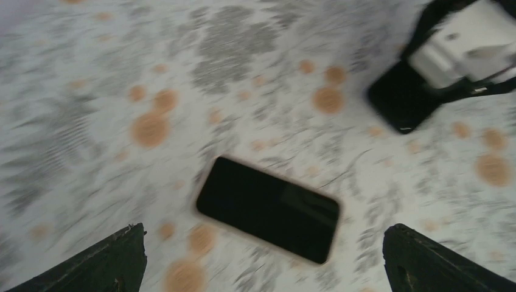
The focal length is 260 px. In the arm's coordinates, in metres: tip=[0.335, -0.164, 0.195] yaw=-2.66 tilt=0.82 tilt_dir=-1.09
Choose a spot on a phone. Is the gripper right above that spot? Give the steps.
Phone: pixel (276, 210)
Spot straight below the gripper: (264, 247)
Error right in the picture ~ 0.013 m
Error up in the picture ~ 0.035 m
Picture right, in the arm's axes = (cos(yaw), sin(yaw)) = (cos(-2.66), sin(-2.66)) = (-0.886, -0.463)
Picture up, in the arm's axes = (-sin(yaw), cos(yaw)) = (0.463, -0.886)
Move = error right * picture right + error up * picture up = 0.013 * (-0.886, -0.463) + 0.035 * (0.463, -0.886) = (0.005, -0.037) m
Target = tip + move = (0.335, -0.164) + (0.005, -0.037) = (0.340, -0.201) m
Length of the move = sqrt(0.005**2 + (-0.037)**2) = 0.037 m
Lined up (within 0.02 m)? 0.037 >= 0.02, so no
